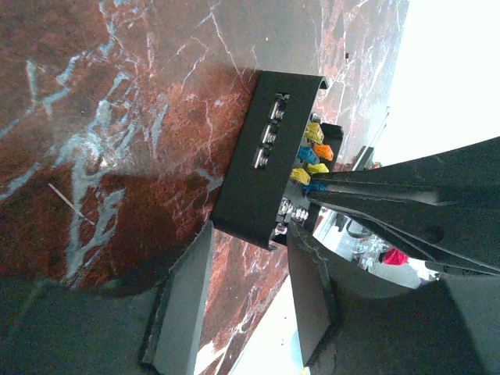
lateral move to align with the blue fuse at (306, 154) ... 3.5cm right
the yellow fuse at (299, 175) offset left or right of the jaws ... 3.1cm right
remaining stroke from fingertips to the blue fuse at (306, 154) ... 3.3cm
fingers to the yellow fuse at (299, 175) forward along the approach axis ... 2.3cm
